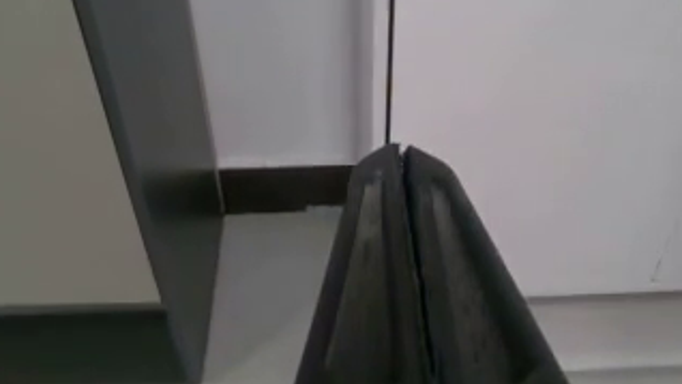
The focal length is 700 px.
<question>Give the depth of the spot at (640,350) relative to the camera. In millimeters, please. Number only.</question>
<answer>676</answer>
<question>distance camera the spot at (445,61)
In millimeters, please. Number only.</question>
<answer>444</answer>
<question>Between the spot at (123,292) and the spot at (241,247), which is further from where the shot was taken?</question>
<answer>spot at (241,247)</answer>
